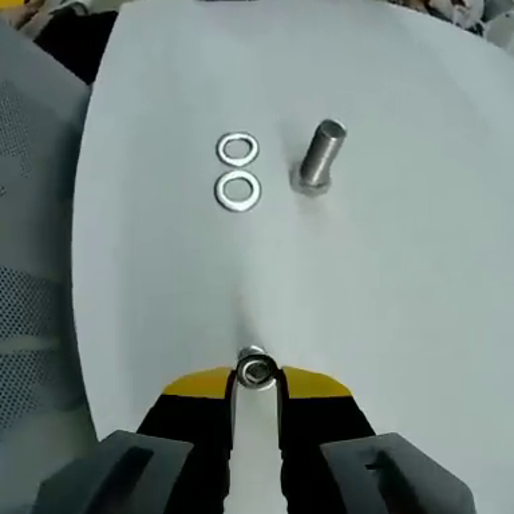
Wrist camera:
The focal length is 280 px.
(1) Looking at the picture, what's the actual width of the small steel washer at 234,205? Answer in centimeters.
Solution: 3.4
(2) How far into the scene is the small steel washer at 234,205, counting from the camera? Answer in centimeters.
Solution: 21.3
